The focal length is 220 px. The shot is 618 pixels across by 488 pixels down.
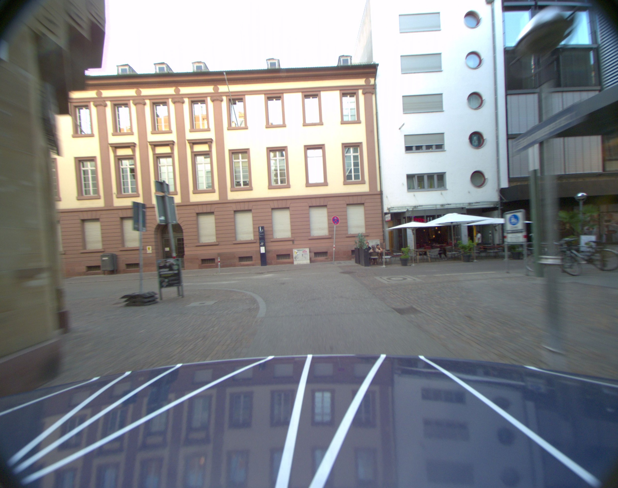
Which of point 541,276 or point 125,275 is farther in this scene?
point 125,275

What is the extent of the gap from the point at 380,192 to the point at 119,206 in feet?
61.2

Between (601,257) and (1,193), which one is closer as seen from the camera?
(1,193)

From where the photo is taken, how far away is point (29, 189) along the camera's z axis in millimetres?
2575

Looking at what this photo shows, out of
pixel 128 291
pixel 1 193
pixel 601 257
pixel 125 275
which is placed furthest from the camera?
pixel 125 275

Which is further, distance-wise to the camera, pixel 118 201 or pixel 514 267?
pixel 118 201

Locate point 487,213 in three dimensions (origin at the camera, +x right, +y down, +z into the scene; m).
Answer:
(13.86, -2.54, 16.95)

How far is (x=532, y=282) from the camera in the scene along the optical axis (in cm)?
668

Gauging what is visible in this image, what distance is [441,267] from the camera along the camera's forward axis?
1141 centimetres

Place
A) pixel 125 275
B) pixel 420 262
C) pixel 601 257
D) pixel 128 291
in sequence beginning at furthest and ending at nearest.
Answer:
pixel 125 275 > pixel 420 262 > pixel 128 291 > pixel 601 257

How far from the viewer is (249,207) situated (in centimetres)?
1551

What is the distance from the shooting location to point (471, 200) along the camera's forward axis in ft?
51.7

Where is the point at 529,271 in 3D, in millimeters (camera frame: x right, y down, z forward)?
(8107, 926, 8015)

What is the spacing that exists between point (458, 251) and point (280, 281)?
10.5 meters

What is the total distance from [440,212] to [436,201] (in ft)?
2.76

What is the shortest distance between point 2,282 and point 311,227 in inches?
554

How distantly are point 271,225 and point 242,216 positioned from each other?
222 centimetres

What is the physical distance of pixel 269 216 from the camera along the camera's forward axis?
15554 millimetres

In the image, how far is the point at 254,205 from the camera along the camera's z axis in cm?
1547

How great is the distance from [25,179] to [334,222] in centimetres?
1239

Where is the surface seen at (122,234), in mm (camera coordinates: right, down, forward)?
(-13472, -852, 15565)

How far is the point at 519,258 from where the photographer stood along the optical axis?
11.8 metres

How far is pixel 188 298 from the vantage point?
7.27 meters
